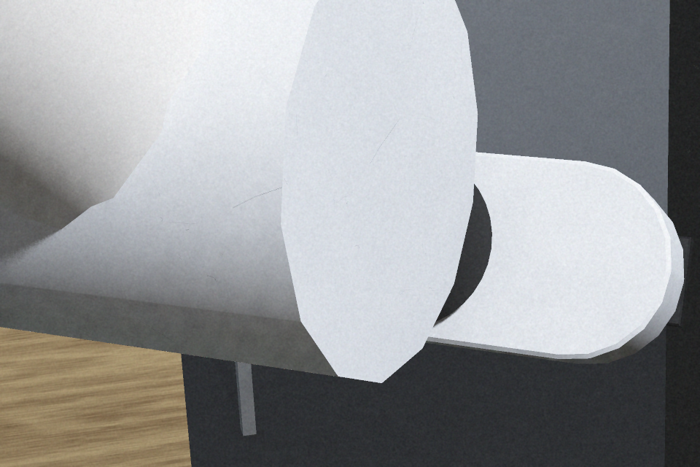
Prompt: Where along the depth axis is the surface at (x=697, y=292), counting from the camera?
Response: Approx. 746 mm

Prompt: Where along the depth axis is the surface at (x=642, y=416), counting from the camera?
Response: Approx. 3260 mm

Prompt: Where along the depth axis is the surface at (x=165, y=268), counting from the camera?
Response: Approx. 211 mm

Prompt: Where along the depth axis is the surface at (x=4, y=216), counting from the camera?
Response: Approx. 221 mm

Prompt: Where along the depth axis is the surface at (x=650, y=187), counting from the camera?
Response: Approx. 3985 mm

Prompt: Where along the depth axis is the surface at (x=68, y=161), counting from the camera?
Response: Approx. 202 mm

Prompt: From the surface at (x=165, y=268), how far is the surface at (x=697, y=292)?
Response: Approx. 576 mm

